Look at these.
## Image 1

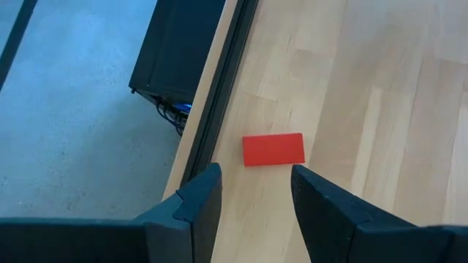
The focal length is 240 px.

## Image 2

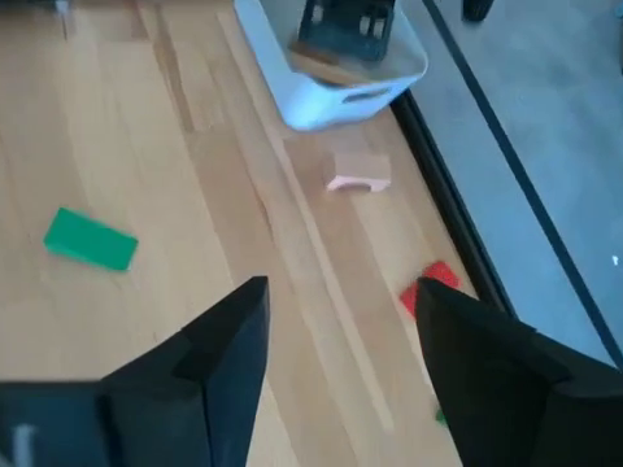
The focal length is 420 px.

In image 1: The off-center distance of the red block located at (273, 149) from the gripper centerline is 26 mm to the right.
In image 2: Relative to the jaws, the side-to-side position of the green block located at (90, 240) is 168 mm to the left.
